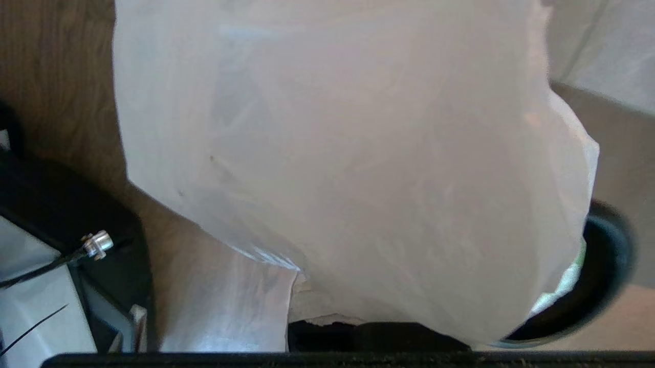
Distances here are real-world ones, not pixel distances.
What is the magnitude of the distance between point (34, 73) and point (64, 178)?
16.2cm

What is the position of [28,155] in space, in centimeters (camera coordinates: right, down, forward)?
(-49.2, -5.0, 53.3)

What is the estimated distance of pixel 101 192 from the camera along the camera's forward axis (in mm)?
545

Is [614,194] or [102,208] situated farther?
[614,194]

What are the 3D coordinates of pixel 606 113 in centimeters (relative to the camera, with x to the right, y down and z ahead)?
(56.8, -14.9, 66.4)

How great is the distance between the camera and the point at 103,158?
0.550 m

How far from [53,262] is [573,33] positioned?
865 mm

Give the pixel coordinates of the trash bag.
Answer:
(358, 153)

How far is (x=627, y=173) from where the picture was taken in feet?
2.290

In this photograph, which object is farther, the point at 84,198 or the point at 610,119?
the point at 610,119

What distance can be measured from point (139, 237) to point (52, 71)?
0.939 ft

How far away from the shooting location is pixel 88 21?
0.474 metres

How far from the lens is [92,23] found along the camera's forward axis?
47.6 centimetres

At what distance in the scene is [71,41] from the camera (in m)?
0.481

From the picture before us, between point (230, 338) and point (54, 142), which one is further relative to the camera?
point (230, 338)

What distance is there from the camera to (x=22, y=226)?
378 millimetres

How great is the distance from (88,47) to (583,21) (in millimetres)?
813

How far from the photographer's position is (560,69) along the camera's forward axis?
613 millimetres
